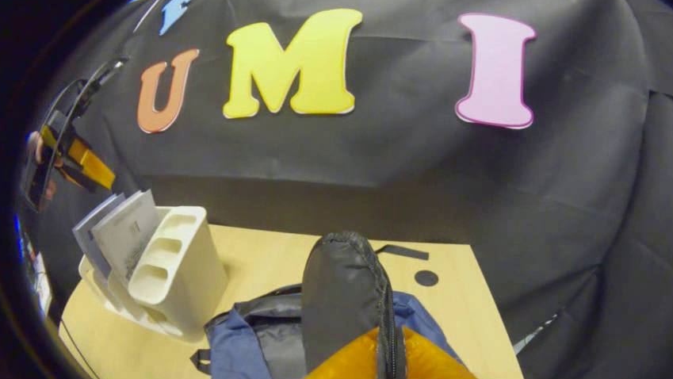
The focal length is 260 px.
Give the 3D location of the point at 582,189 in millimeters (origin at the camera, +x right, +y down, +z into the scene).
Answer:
(588, -41, 434)

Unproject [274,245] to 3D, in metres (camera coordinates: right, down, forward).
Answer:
(-0.177, 0.169, 0.706)

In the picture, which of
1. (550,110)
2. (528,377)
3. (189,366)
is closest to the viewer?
(189,366)

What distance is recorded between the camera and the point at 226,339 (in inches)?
13.93

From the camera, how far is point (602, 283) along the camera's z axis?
1.328 feet

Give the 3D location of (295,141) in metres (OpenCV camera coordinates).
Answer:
(-0.102, -0.135, 0.627)

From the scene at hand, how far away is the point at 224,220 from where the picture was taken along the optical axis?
804mm

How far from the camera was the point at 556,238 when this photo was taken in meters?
0.497

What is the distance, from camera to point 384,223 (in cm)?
66.1

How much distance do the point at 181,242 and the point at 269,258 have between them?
27.0cm

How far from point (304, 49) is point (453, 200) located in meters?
0.546

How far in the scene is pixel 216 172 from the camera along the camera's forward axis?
72.1 centimetres

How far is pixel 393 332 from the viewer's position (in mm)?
112

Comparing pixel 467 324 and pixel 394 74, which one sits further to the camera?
pixel 394 74

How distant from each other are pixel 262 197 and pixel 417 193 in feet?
1.356

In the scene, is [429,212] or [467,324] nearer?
[467,324]

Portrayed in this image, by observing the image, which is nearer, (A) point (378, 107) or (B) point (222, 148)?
(A) point (378, 107)

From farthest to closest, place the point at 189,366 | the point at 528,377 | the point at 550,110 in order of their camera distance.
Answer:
1. the point at 528,377
2. the point at 550,110
3. the point at 189,366

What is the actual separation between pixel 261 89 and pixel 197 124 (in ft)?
0.807

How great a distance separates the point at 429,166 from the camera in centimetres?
55.5

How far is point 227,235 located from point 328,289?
68.7 cm

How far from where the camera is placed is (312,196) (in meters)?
0.671

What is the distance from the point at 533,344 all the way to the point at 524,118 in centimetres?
92.2
